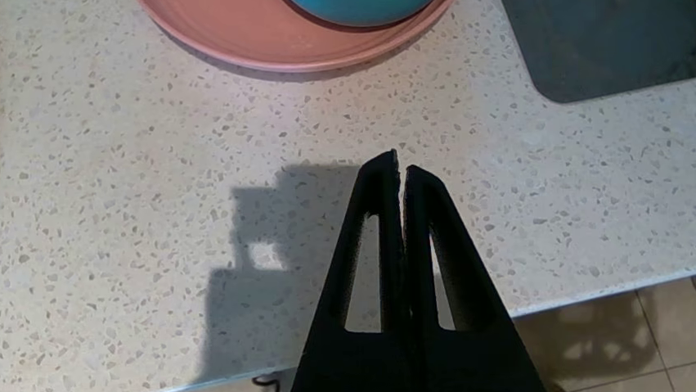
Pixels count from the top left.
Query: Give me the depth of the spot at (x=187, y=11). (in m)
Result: 0.288
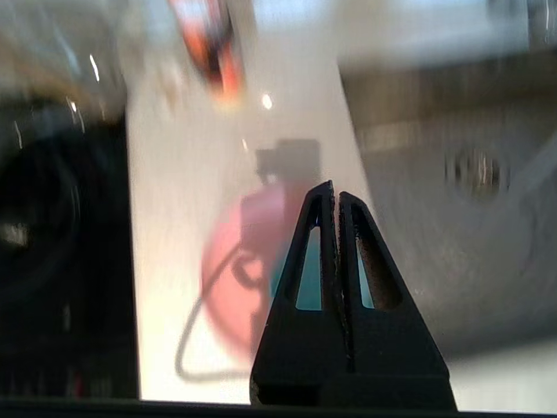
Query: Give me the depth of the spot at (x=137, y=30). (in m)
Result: 0.527
